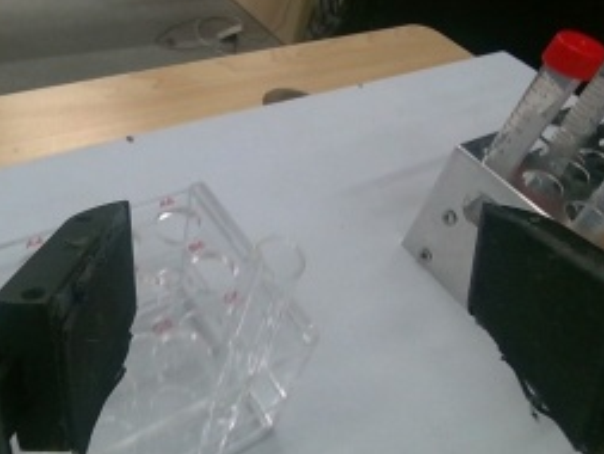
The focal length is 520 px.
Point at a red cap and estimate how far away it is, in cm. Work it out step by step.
Location: (576, 53)
Opposite edges: (553, 41), (598, 68)
Apparent size = √((598 − 553)² + (68 − 41)²) = 52 px
Real size ≈ 2.1 cm
Depth = focal length × real size ÷ apparent size = 520 × 2.1 ÷ 52 = 21.0 cm
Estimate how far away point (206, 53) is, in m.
1.800
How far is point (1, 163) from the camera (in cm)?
32.5
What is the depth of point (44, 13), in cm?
182.3
